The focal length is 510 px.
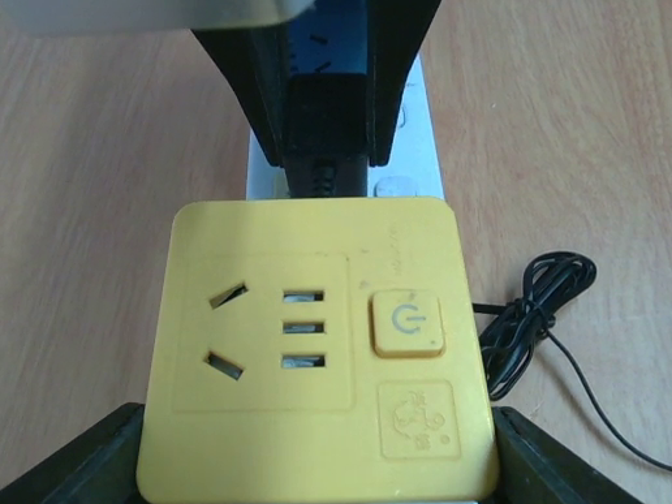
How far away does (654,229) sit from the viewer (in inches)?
8.44

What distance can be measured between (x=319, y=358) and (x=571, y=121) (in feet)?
0.68

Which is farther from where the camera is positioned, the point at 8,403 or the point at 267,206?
the point at 8,403

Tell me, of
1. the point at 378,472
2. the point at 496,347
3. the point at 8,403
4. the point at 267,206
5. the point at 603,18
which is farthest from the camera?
the point at 603,18

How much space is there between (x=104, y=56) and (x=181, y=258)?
0.26 m

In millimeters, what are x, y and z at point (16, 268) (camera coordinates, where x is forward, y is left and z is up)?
(234, 152, -8)

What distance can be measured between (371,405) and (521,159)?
7.25 inches

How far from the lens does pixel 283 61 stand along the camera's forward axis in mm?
151

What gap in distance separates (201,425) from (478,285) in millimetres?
149

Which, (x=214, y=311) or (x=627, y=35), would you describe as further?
(x=627, y=35)

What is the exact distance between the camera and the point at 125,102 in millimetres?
282

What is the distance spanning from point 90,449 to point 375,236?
0.06m

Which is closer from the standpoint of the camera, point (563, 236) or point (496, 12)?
point (563, 236)

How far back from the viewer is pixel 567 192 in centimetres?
22.7

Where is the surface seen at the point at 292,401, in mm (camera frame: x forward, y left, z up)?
(86, 7, -25)

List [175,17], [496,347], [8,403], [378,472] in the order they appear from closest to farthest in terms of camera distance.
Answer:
[175,17] < [378,472] < [496,347] < [8,403]

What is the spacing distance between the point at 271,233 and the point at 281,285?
12 mm

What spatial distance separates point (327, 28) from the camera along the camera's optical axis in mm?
191

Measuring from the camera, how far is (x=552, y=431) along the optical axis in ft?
0.59

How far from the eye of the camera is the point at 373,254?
0.10m

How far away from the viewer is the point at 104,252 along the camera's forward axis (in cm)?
23.4

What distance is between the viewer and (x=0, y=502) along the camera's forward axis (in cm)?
5.9

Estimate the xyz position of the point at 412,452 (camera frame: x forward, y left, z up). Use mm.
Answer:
(83, -12, -33)
